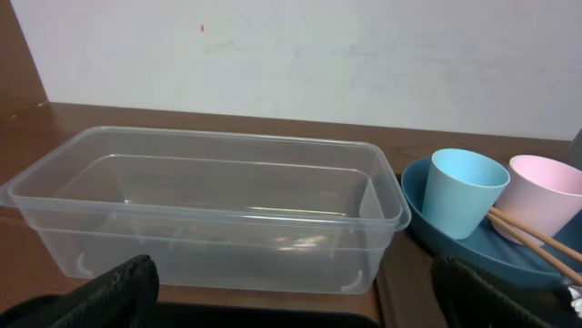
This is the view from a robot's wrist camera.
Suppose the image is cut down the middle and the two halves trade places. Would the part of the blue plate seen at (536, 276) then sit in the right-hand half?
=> no
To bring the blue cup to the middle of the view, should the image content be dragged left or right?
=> left
